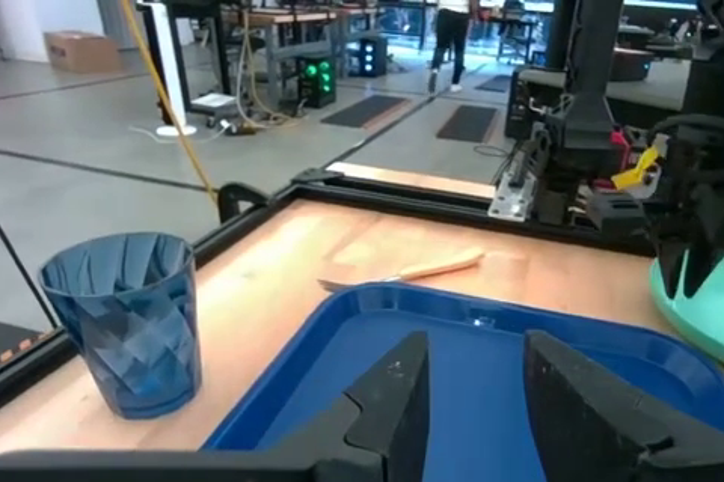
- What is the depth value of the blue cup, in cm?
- Approx. 34.0 cm
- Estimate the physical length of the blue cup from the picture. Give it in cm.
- Approx. 13.1 cm
